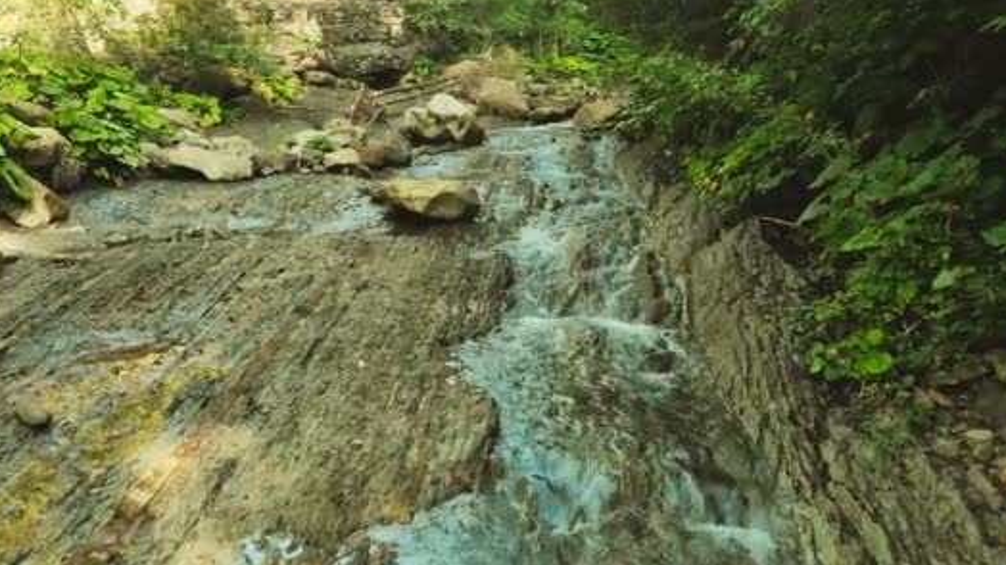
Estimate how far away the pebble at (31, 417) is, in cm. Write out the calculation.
Edges: (14, 415), (53, 415)
Actual span ≈ 20.5 cm
Span in the image = 53 - 14 = 39 px
Focal length ≈ 690 px
Distance from the camera = focal length · actual span / span in the image = 690 · 20.5 / 39 = 362.7 cm
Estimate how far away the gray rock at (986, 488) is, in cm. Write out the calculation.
Edges: (963, 470), (1001, 507)
Actual span ≈ 20.8 cm
Span in the image = √((1001 - 963)² + (507 - 470)²) = 53 px
Distance from the camera = focal length · actual span / span in the image = 690 · 20.8 / 53 = 270.8 cm
